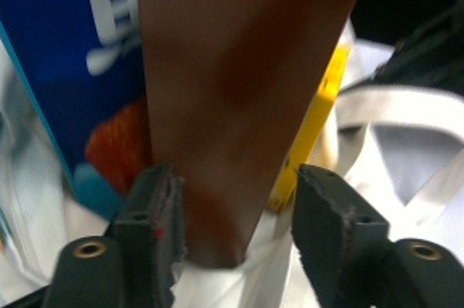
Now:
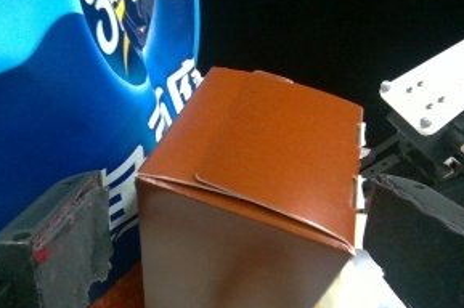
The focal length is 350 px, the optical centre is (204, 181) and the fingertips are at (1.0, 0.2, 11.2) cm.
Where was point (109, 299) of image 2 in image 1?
[117, 127]
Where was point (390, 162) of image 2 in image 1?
[438, 40]
